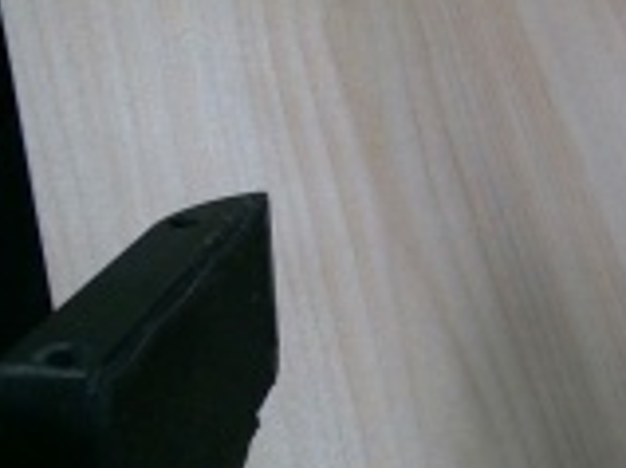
Estimate depth: the point at (92, 226). (Unit: centimeters) Answer in JSON. -> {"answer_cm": 18.8}
What distance is the point at (124, 336) from the camera at, in centimeters? Answer in JSON. -> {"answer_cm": 7.3}
Is the point at (206, 277) further away from the camera than the point at (1, 245)? Answer in JSON. -> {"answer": false}
If I'm looking through this camera, how far away is the point at (431, 33), in centimeters? Answer in JSON. -> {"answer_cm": 17.7}
Less than 10 centimetres from the camera: is that where the point at (509, 296) is? Answer in JSON. -> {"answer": false}
In this picture, how far from the camera is the point at (580, 186), in centimeters? Answer in JSON. -> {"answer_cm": 16.1}
